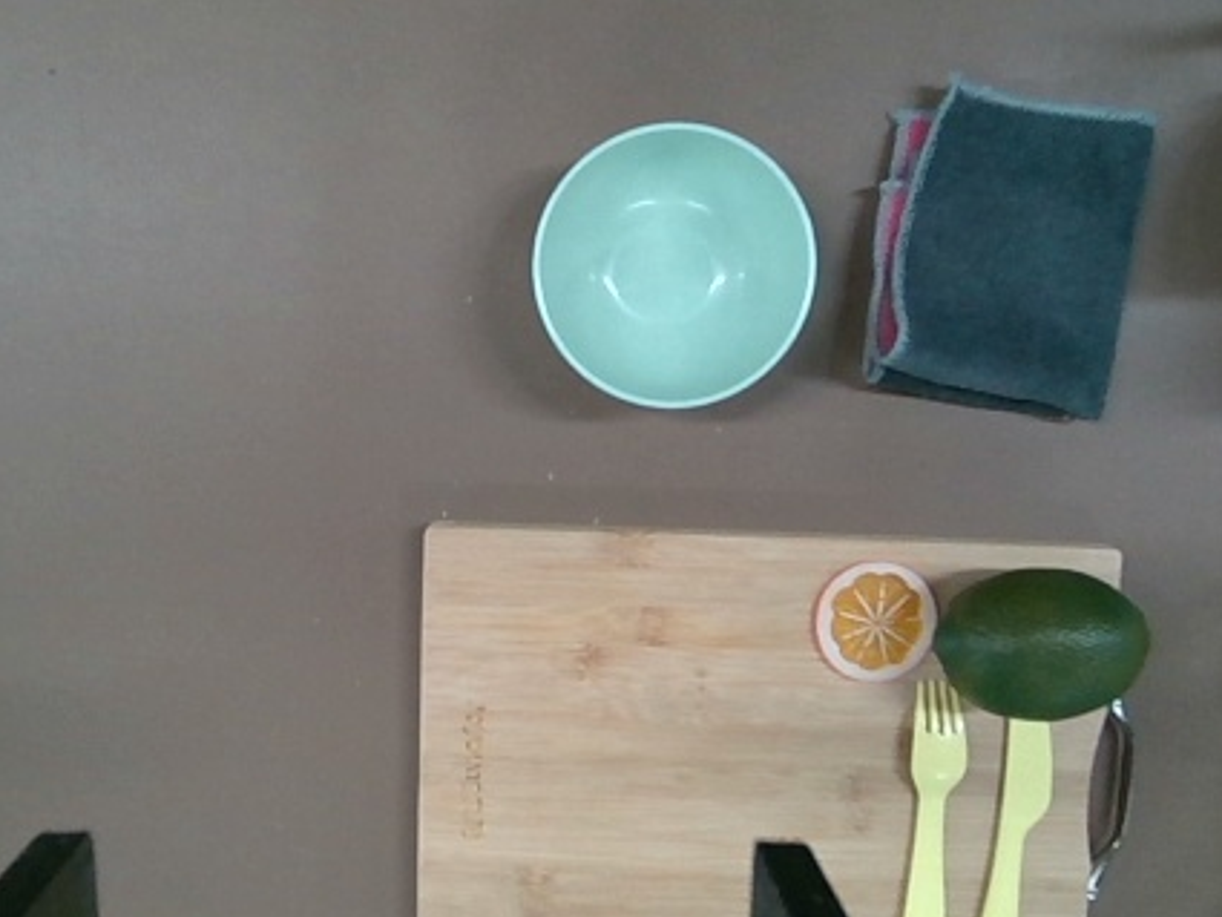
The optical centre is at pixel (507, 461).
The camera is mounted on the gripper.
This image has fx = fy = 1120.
<question>Report the vector from the camera to the orange slice as three numbers in centimeters, with axes x right, y down, z forward.</question>
<answer>(17.3, 7.3, 52.1)</answer>
